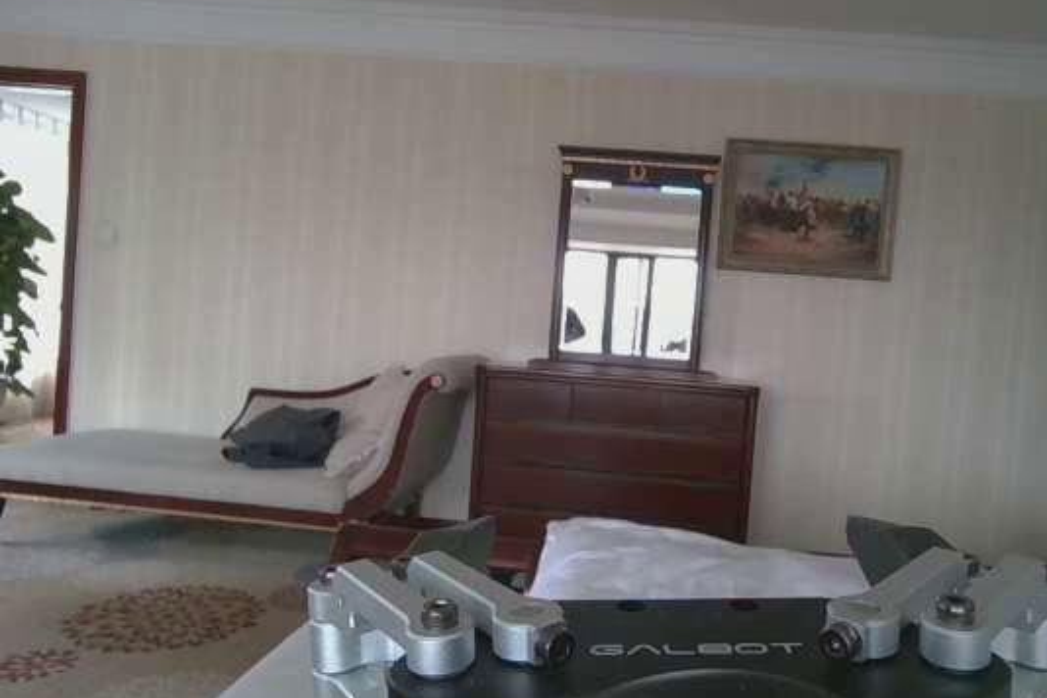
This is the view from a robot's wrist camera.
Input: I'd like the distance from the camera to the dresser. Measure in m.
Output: Around 3.16 m.
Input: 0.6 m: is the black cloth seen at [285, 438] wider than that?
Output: no
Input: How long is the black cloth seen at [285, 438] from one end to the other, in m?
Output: Around 0.42 m long.
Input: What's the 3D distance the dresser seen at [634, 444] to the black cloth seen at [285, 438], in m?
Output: I'd say 1.40 m.
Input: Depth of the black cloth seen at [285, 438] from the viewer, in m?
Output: Its depth is about 3.09 m.
